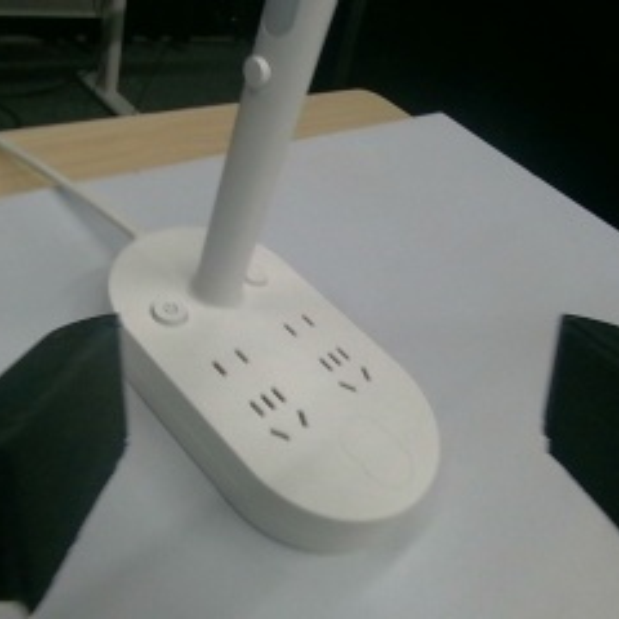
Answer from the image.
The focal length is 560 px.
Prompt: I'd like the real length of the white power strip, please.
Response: Roughly 17.2 centimetres

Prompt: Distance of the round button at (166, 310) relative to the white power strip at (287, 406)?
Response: Roughly 6.8 centimetres

